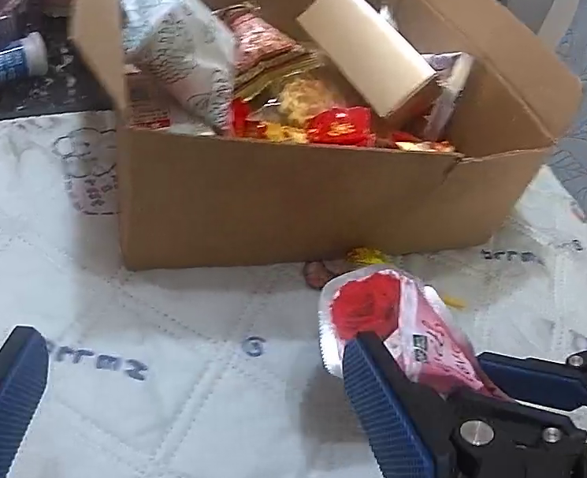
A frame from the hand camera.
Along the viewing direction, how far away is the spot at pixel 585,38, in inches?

~23.1 in

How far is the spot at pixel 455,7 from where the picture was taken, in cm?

~31.6 cm

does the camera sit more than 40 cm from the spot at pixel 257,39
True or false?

false

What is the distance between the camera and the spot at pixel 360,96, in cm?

~30.0 cm

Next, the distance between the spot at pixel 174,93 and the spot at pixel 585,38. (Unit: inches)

~25.5 in

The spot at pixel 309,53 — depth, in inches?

~12.1 in

